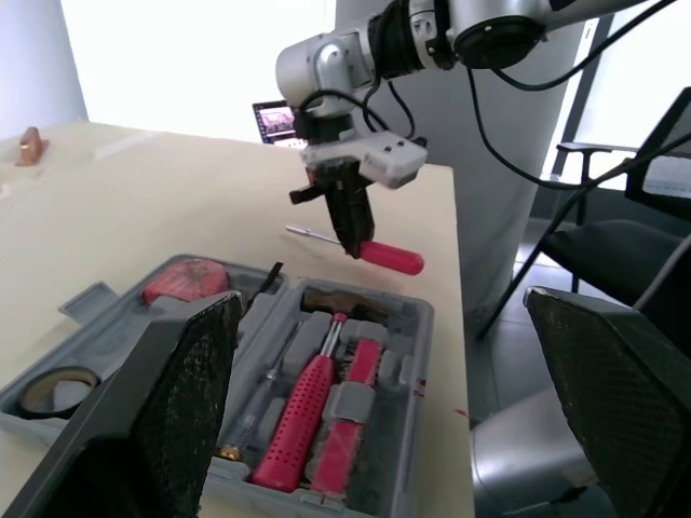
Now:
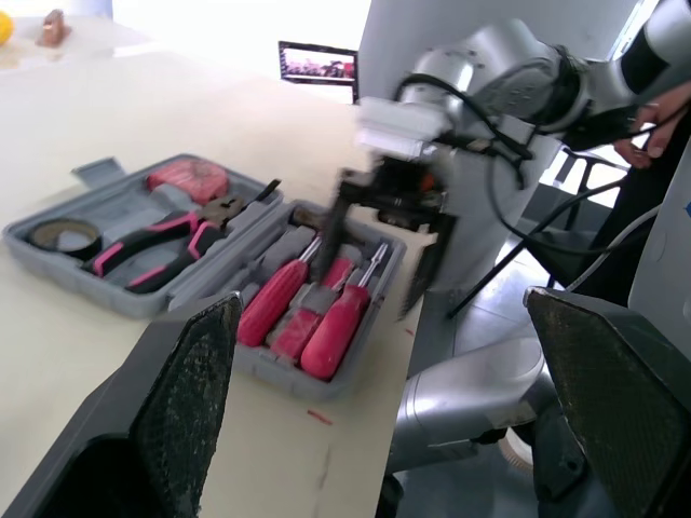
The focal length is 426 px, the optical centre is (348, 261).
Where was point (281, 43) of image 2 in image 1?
[255, 106]
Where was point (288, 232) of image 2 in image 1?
[303, 322]
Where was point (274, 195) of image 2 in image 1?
[279, 280]
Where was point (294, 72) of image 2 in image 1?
[273, 130]
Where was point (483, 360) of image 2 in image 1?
[542, 409]
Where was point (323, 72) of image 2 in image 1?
hidden
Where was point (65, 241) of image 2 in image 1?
[61, 395]
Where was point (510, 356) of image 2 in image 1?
hidden
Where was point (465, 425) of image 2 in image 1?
[541, 488]
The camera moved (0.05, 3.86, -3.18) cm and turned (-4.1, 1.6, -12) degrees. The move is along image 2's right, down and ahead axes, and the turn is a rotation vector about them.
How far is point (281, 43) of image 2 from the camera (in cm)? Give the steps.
Match in image 1: (255, 106)
Lens distortion: small
With the camera's turn undone = (255, 106) rotated by (4.1, -1.6, 12) degrees = (278, 52)
Shift in y = 52 - 43 = 9 px, too small to triangulate
Depth by eye ≈ 102.5 cm
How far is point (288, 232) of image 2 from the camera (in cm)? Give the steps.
Match in image 1: (303, 322)
Lens distortion: small
With the camera's turn undone = (303, 322) rotated by (4.1, -1.6, 12) degrees = (283, 280)
Shift in y = 280 - 232 = 48 px
Pixels from centre = 280 - 261 = 19 px
Depth = (focal length × move down - pixels from centre × move ahead) / shift = (426 × 3.86 - 19 × (-3.18)) / 48 = (1644.36 - (-60.42)) / 48 = 1704.78 / 48 = 35.5 cm
